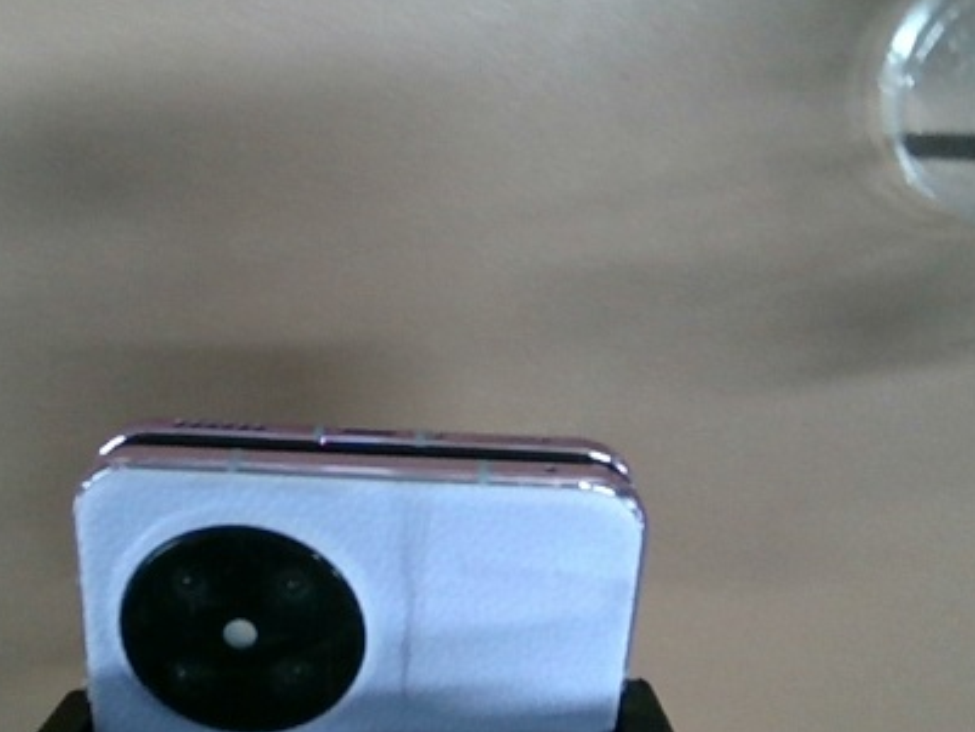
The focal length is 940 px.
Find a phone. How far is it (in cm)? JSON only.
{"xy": [358, 633], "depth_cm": 12.2}
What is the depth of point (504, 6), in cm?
20.4
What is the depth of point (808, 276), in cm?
22.7
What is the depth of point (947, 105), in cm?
21.5
